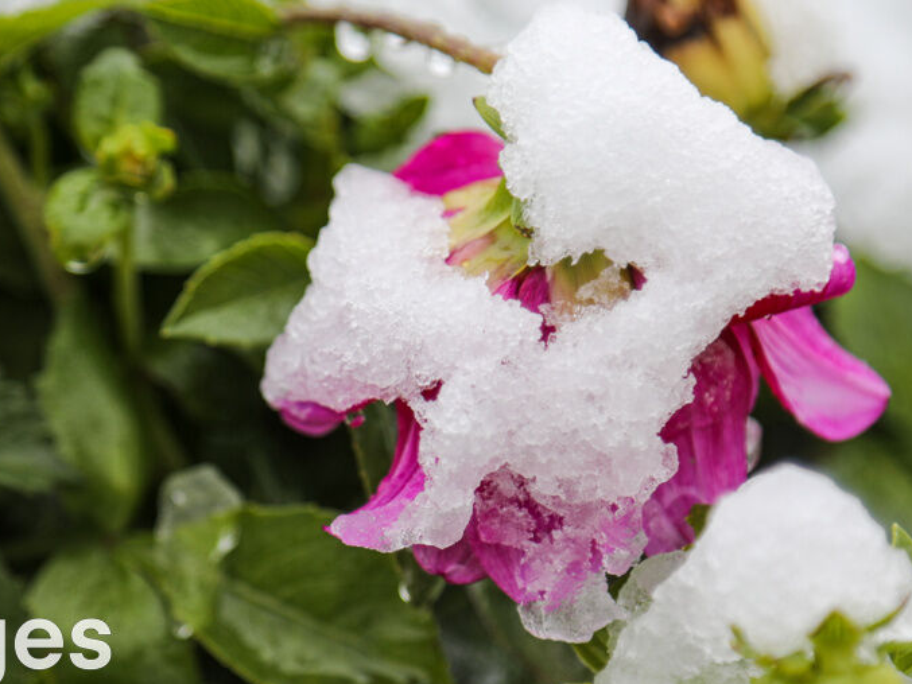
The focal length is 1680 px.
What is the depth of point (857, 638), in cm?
17.6
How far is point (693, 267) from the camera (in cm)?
19.9
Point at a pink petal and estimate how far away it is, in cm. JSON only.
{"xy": [705, 442], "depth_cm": 20.5}
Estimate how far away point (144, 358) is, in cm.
26.4
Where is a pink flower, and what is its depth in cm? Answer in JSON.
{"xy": [691, 431], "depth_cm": 20.6}
